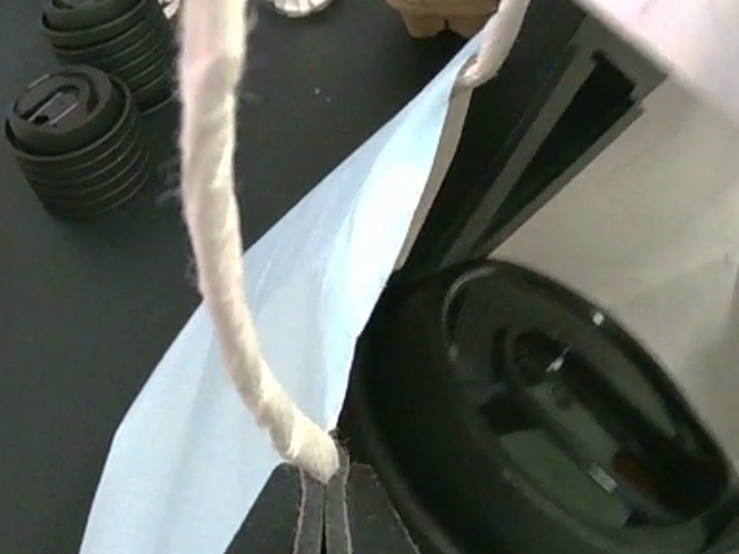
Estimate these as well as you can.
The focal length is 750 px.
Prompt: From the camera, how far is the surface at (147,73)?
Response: About 55.1 cm.

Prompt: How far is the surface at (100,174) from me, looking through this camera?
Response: About 48.9 cm.

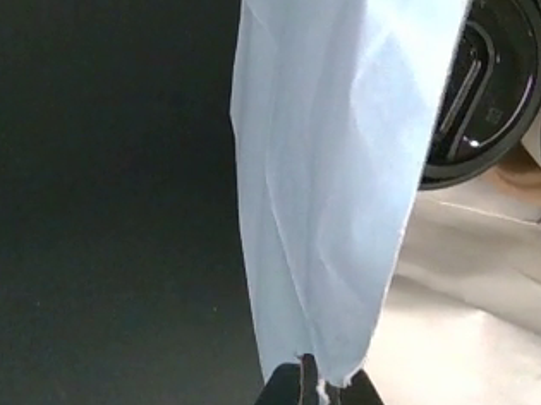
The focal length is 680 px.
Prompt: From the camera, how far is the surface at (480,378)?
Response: About 21.8 cm.

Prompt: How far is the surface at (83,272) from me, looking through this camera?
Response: About 33.3 cm.

